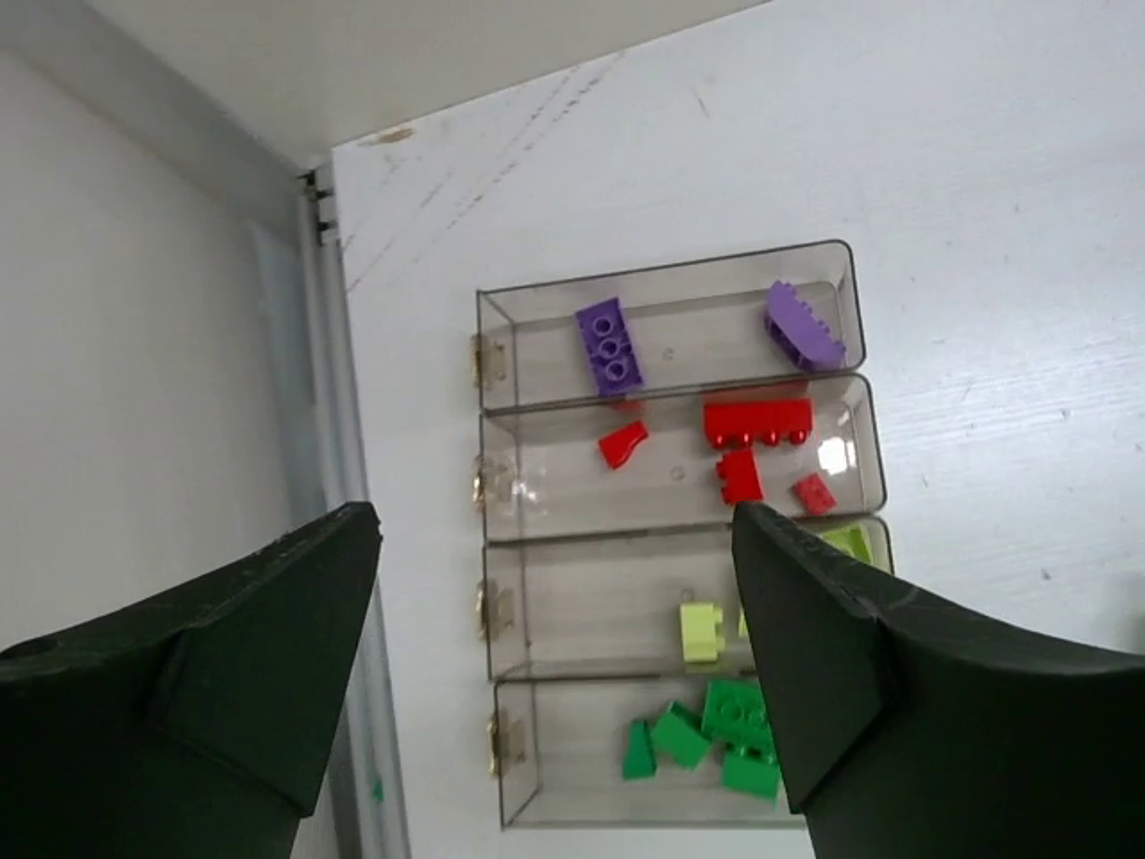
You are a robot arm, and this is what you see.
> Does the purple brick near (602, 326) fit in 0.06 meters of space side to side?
yes
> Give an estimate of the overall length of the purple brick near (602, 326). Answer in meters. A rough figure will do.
0.06 meters
